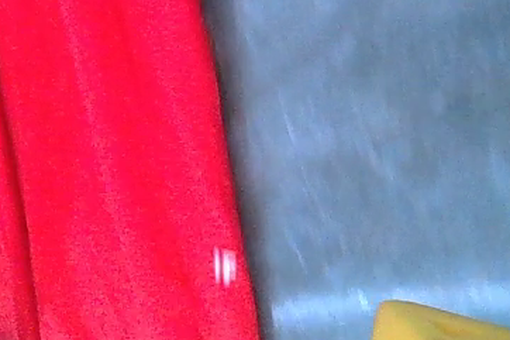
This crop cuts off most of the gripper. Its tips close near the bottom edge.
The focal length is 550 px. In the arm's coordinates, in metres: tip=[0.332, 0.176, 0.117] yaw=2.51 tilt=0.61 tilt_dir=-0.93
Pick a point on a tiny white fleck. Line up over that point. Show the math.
Tiny white fleck: pixel (223, 267)
Going straight down, the gripper lands at: (355, 157)
Gap right in the image ≈ -0.042 m
Gap up in the image ≈ -0.048 m
Image right, in the arm's axes = (cos(yaw), sin(yaw)) = (cos(2.51), sin(2.51)) = (-0.807, 0.590)
Image up, in the arm's axes = (-sin(yaw), cos(yaw)) = (-0.590, -0.807)
Move = gap right · image right + gap up · image up = -0.042 · (-0.807, 0.590) + (-0.048) · (-0.590, -0.807) = (0.062, 0.014) m
Goal = tip + move = (0.332, 0.176) + (0.062, 0.014) = (0.394, 0.190) m
Length of the move = √(0.062² + 0.014²) = 0.064 m
Lined up before moving (within 0.02 m)? 0.064 ≥ 0.02, so no
